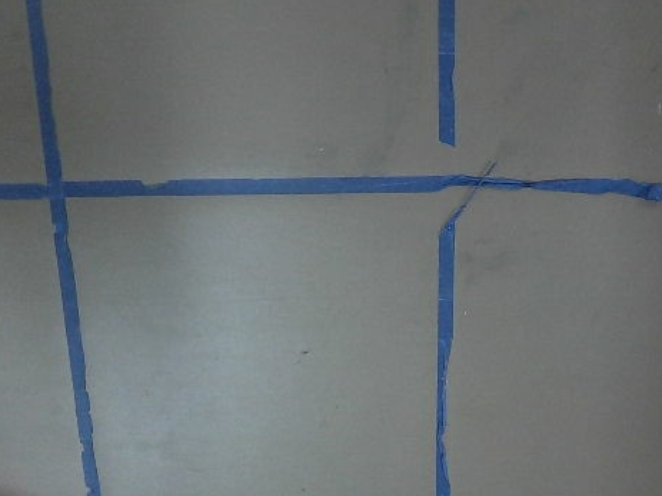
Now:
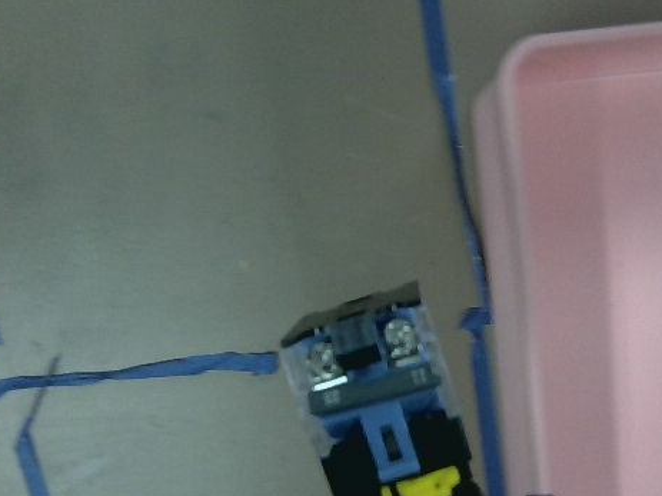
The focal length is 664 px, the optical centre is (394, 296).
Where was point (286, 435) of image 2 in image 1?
[654, 257]
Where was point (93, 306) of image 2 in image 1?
[533, 125]
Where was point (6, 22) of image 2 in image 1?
out of view
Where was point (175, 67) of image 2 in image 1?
out of view
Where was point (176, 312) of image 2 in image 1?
[596, 139]
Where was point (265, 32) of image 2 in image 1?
out of view
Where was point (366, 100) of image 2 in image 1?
out of view
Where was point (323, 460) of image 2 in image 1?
moved
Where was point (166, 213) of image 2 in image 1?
[610, 56]
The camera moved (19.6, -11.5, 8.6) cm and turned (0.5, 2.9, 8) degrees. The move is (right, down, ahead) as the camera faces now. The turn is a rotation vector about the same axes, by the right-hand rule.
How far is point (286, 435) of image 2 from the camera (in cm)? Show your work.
Same point in image 1: (654, 257)
Lens distortion: small
Corrected for the turn = (654, 257) rotated by (-0.5, -2.9, -8) degrees = (609, 231)
Parallax in x = 609 - 286 = 323 px
Pixels from centre = 609 - 394 = 215 px
Depth = (focal length * move right - pixels from centre * move ahead) / parallax = (664 * 19.6 - 215 * 8.6) / 323 = (13014.4 - 1849) / 323 = 11165.4 / 323 = 34.6 cm
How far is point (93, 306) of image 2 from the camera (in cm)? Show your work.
Same point in image 1: (533, 125)
Lens distortion: small
Corrected for the turn = (533, 125) rotated by (-0.5, -2.9, -8) degrees = (474, 117)
Parallax in x = 474 - 93 = 381 px
Pixels from centre = 474 - 394 = 80 px
Depth = (focal length * move right - pixels from centre * move ahead) / parallax = (664 * 19.6 - 80 * 8.6) / 381 = (13014.4 - 688) / 381 = 12326.4 / 381 = 32.4 cm
